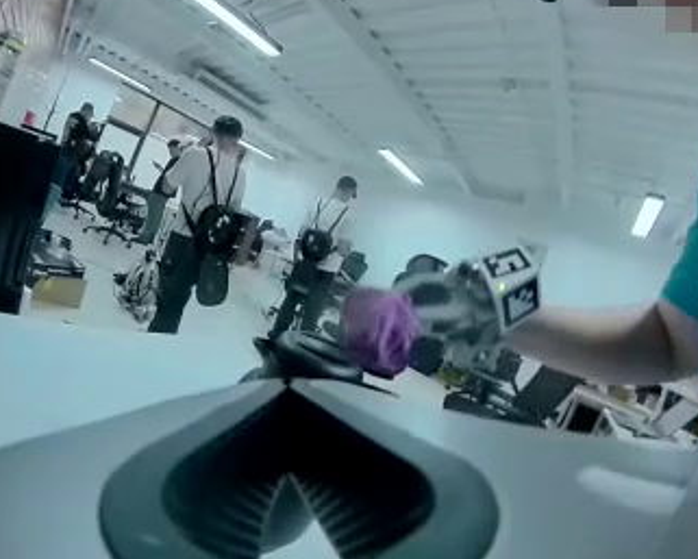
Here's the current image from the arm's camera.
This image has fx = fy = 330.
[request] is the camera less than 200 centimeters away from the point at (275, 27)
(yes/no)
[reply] no
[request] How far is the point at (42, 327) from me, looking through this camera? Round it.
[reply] roughly 0.41 meters
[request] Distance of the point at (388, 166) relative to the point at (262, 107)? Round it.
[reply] roughly 1.96 meters
